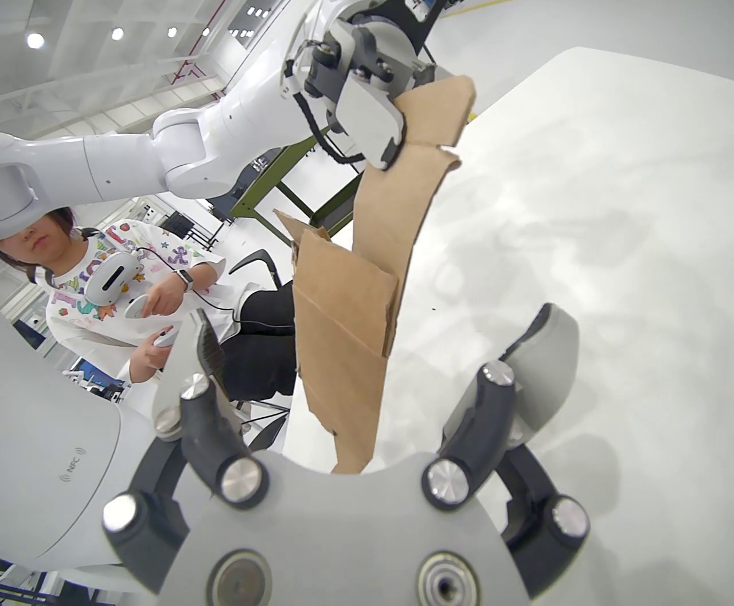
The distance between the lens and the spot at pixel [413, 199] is 0.109 meters.
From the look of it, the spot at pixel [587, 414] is 0.173 meters from the camera.
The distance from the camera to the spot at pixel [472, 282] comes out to 0.306 meters.
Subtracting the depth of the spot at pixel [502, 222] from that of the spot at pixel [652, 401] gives -0.164 meters.
